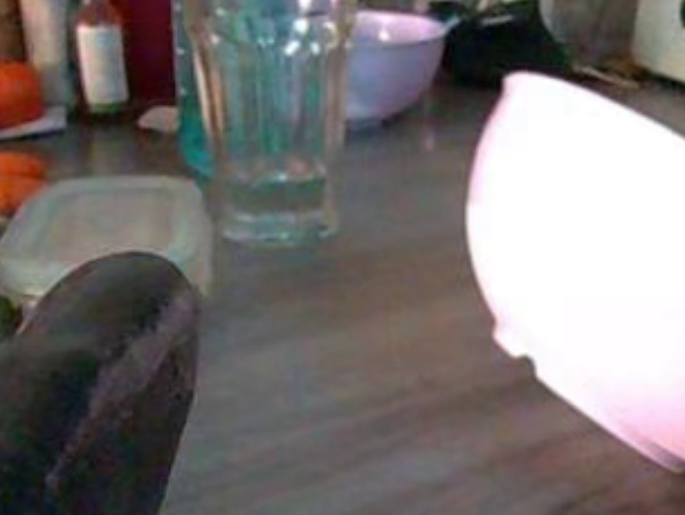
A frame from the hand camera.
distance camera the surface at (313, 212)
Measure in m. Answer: Roughly 0.419 metres
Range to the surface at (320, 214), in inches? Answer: Roughly 16.6 inches
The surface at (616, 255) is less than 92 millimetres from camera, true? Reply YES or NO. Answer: NO
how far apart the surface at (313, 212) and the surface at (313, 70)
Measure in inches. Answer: Roughly 2.5 inches
